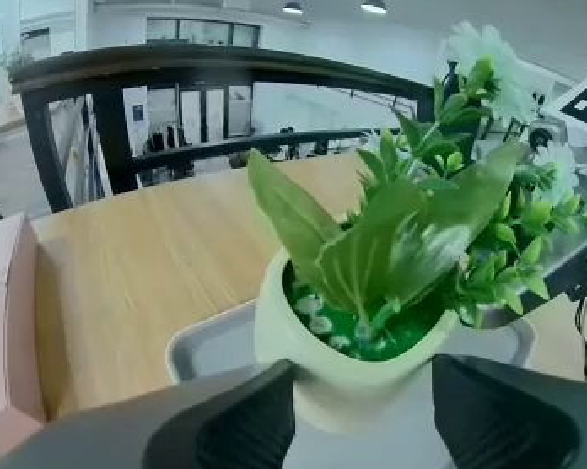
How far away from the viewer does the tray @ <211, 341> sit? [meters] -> Estimated at 0.264 meters.
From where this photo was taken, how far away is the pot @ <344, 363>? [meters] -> 0.077 meters from the camera.
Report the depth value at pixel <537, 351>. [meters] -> I'd say 0.239 meters.
